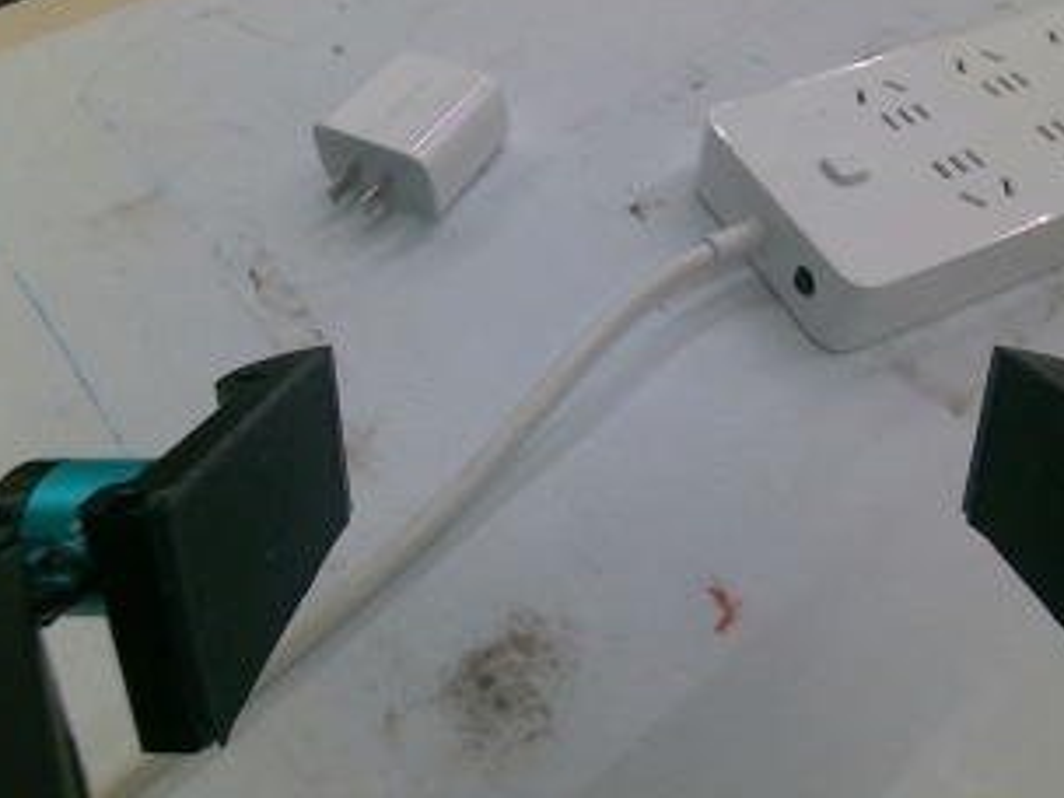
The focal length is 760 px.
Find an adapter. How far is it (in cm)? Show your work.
Position in the image: (411, 131)
Edge pixels: (353, 191), (489, 74)
Size in the image = √((489 - 353)² + (191 - 74)²) = 179 px
Actual size ≈ 6.1 cm
Distance from the camera = focal length × actual size / size in the image = 760 × 6.1 / 179 = 25.9 cm
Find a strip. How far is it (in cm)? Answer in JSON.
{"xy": [999, 145], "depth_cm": 23.5}
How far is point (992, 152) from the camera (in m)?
0.233
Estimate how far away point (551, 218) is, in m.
0.255
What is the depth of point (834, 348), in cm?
22.2
